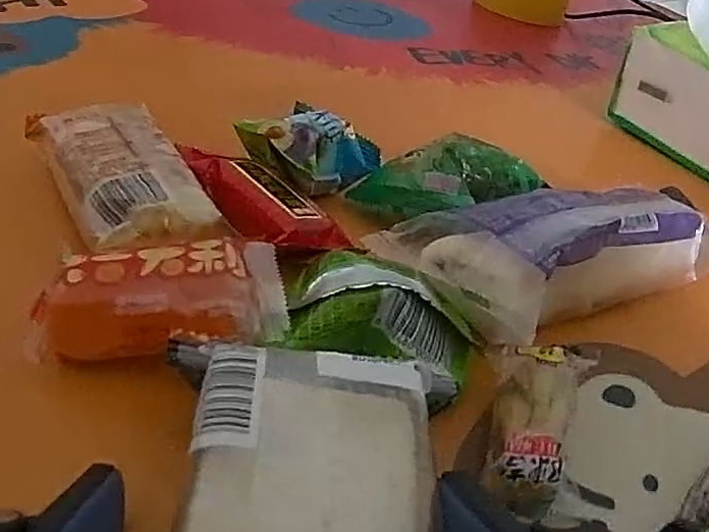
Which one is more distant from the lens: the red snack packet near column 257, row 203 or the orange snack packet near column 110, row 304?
I think the red snack packet.
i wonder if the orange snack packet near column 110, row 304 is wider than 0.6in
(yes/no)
yes
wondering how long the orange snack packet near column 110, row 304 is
Estimated 6.6cm.
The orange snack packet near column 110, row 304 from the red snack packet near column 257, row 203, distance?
~7.2cm
